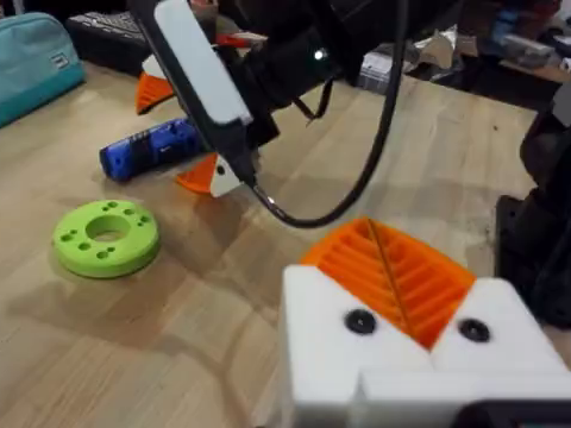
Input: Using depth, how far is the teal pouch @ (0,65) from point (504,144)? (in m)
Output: About 0.729m apart.
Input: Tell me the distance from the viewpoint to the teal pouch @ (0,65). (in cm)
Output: Close to 51.3cm.
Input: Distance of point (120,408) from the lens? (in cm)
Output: Estimated at 27.7cm.
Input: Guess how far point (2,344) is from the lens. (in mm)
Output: Looks like 297mm.
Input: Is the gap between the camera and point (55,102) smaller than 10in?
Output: No
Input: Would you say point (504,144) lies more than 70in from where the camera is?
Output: No
